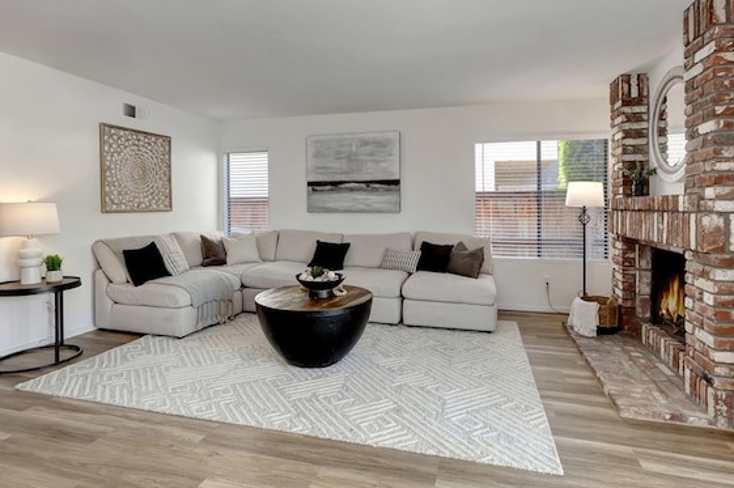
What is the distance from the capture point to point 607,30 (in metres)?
3.02

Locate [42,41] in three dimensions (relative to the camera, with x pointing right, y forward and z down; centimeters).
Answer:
(-249, 333, -155)

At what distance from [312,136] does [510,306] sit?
352 centimetres

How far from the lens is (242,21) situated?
115 inches

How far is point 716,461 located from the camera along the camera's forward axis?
76.0 inches

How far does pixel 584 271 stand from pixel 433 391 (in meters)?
2.56

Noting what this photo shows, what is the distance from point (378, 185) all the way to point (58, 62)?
11.5ft

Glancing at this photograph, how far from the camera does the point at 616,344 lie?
353 cm

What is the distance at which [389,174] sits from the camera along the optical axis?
559 centimetres

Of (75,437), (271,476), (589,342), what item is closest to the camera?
(271,476)

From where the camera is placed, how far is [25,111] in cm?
377

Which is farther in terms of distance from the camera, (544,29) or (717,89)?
(544,29)

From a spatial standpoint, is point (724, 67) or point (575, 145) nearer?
point (724, 67)

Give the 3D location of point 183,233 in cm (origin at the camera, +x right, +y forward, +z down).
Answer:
(-231, 536, -13)

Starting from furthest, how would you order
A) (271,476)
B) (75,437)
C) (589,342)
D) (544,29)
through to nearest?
1. (589,342)
2. (544,29)
3. (75,437)
4. (271,476)

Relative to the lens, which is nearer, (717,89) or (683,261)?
(717,89)

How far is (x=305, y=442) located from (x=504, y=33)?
305 cm

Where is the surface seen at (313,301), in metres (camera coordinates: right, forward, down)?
(-0.42, 3.29, 0.46)

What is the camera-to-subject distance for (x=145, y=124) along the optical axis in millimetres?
5056

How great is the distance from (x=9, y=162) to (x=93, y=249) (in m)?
1.07

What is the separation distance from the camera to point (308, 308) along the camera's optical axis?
3066 millimetres

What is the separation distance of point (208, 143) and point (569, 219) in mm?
5034

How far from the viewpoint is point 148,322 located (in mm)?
4109
